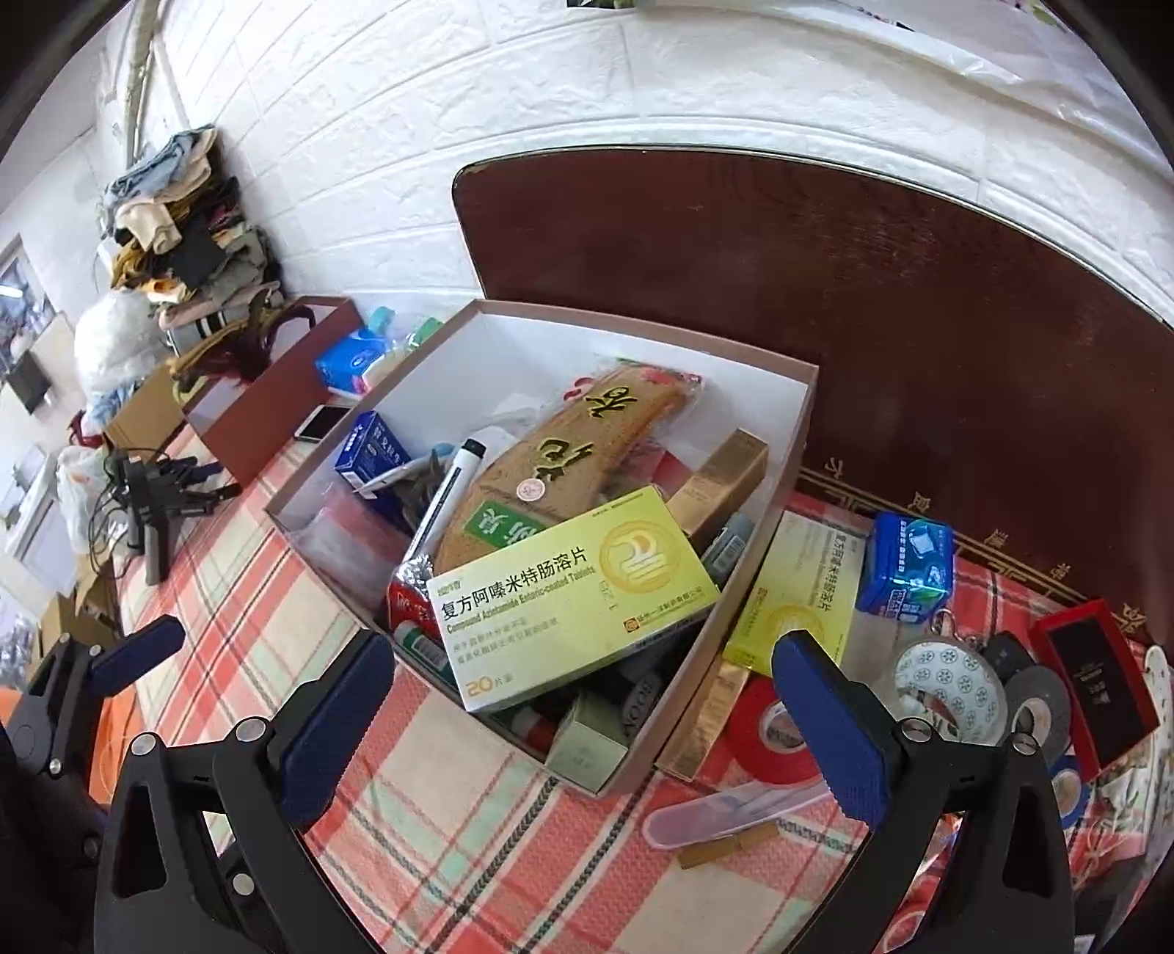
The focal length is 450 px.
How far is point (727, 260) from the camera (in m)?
0.23
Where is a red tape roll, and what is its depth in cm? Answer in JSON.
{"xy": [768, 746], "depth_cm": 21.4}
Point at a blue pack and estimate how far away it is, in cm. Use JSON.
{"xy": [907, 581], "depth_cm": 21.9}
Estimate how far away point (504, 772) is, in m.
0.26
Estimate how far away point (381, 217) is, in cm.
38.7
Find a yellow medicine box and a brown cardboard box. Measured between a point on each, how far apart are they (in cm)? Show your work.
Yellow medicine box: pixel (580, 594), depth ≈ 19.6 cm
Brown cardboard box: pixel (499, 352), depth ≈ 42.7 cm
Offset across the image ≈ 20.4 cm
Depth offset = 42.7 − 19.6 = 23.1 cm
Distance = √(offset across the image² + depth offset²) = √(20.4² + 23.1²) = 30.8 cm
